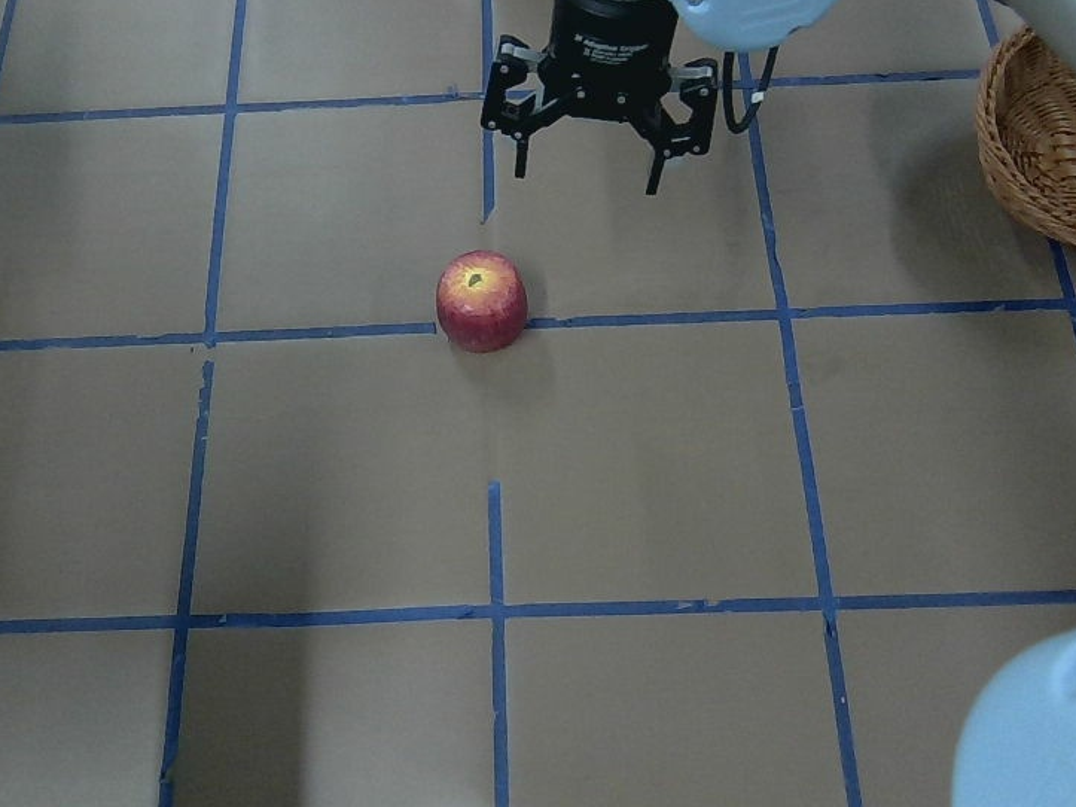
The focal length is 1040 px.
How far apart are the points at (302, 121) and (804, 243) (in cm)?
47.3
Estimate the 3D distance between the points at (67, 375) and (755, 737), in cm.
62.1
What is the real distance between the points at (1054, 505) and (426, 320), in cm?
51.5
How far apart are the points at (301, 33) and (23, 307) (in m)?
0.375
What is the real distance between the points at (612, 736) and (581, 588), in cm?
10.7
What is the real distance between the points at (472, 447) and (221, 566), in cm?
21.7
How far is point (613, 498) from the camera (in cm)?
81.9
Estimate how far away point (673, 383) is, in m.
0.856
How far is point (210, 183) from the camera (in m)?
0.958
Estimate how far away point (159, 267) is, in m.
0.927
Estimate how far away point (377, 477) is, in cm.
83.2
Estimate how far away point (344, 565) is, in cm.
80.6
